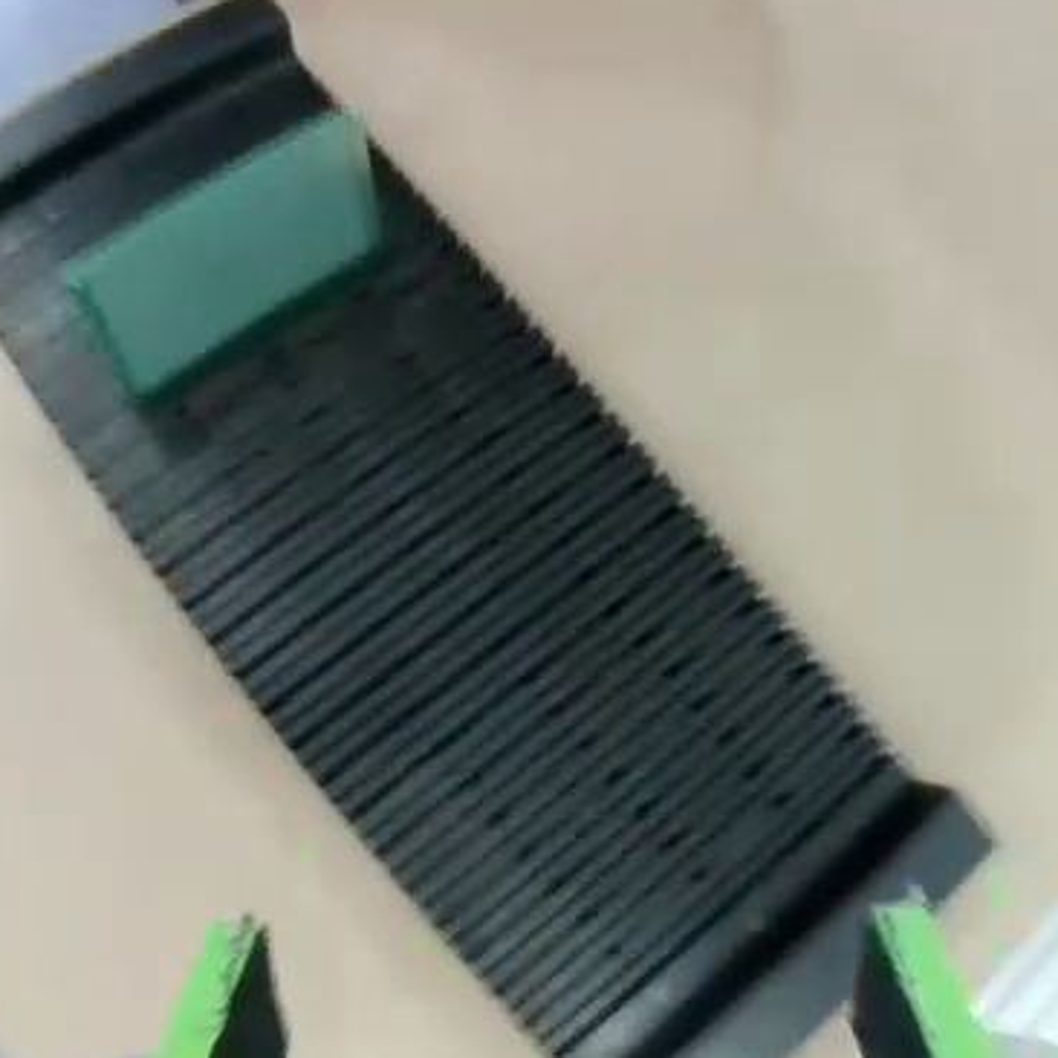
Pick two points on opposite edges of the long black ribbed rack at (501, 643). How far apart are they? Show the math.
True span ~ 17.5 cm
Opposite edges: (259, 703), (603, 407)
Span in the image = sqrt((603 - 259)**2 + (703 - 407)**2) = 454 px
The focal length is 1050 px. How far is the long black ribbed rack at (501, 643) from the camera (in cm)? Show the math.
Depth = focal length * true span / span in the image = 1050 * 17.5 / 454 = 40.5 cm
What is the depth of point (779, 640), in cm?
40.1
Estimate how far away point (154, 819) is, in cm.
35.1
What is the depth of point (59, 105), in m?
0.359
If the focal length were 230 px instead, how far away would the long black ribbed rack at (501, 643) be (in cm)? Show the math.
Depth = focal length * true span / span in the image = 230 * 17.5 / 454 = 8.9 cm
